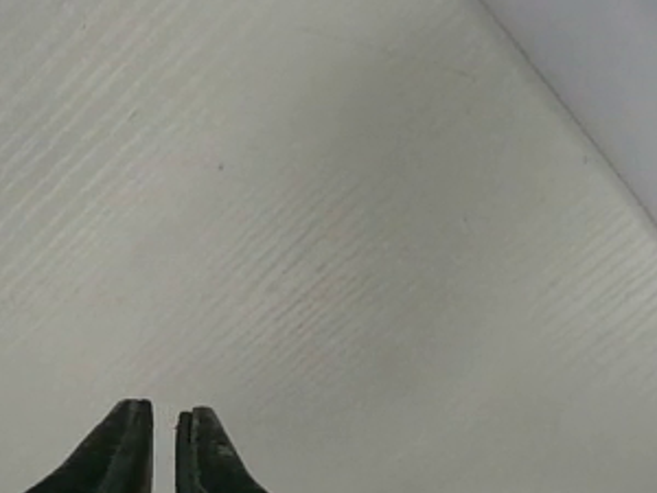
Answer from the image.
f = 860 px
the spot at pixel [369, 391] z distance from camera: 0.255 meters
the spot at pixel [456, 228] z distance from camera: 0.247 meters
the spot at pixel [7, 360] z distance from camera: 0.224 meters
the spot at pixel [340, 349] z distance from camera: 0.249 meters
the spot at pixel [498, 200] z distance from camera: 0.247 meters
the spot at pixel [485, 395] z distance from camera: 0.266 meters
